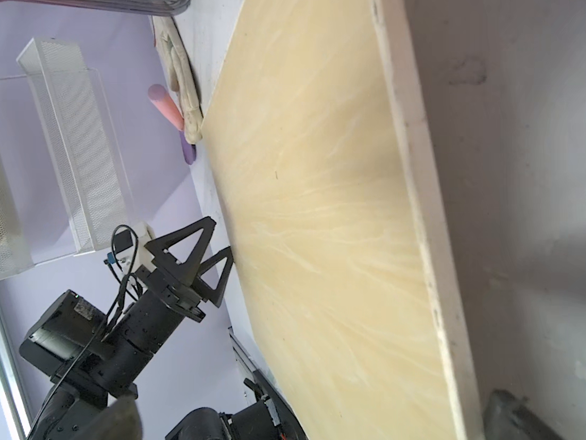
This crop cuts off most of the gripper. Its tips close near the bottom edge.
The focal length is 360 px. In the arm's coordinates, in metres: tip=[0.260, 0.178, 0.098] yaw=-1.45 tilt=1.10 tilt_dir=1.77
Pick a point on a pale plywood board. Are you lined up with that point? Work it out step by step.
Pale plywood board: pixel (314, 127)
Going straight down, the gripper lands at: (414, 358)
Error right in the image ≈ -0.066 m
Error up in the image ≈ 0.049 m
Image right, in the arm's axes = (cos(yaw), sin(yaw)) = (cos(-1.45), sin(-1.45)) = (0.121, -0.993)
Image up, in the arm's axes = (-sin(yaw), cos(yaw)) = (0.993, 0.121)
Move = error right · image right + error up · image up = -0.066 · (0.121, -0.993) + 0.049 · (0.993, 0.121) = (0.041, 0.071) m
New position = tip + move = (0.260, 0.178) + (0.041, 0.071) = (0.301, 0.249) m
Length of the move = √(0.041² + 0.071²) = 0.082 m
Lined up (within 0.02 m)? 0.082 ≥ 0.02, so no
